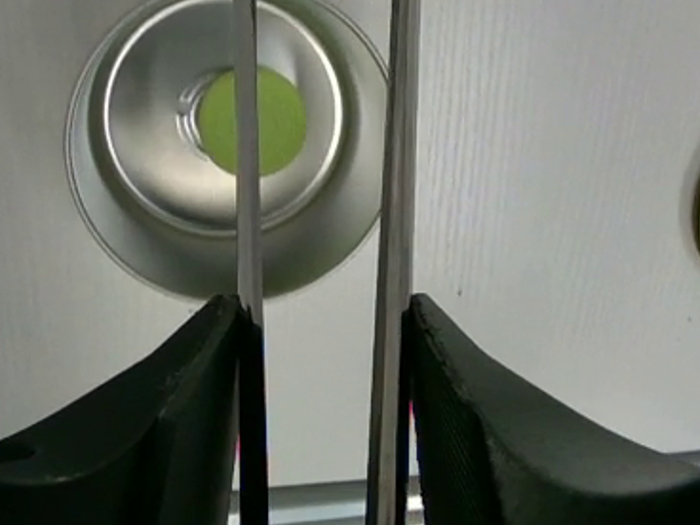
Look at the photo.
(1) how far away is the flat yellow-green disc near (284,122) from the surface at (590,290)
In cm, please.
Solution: Roughly 18.5 centimeters.
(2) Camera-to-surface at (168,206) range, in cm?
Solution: Roughly 31.1 centimeters.
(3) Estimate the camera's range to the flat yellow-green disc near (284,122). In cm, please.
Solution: Roughly 30.5 centimeters.
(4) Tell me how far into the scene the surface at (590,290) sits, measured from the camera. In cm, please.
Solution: Roughly 38.6 centimeters.
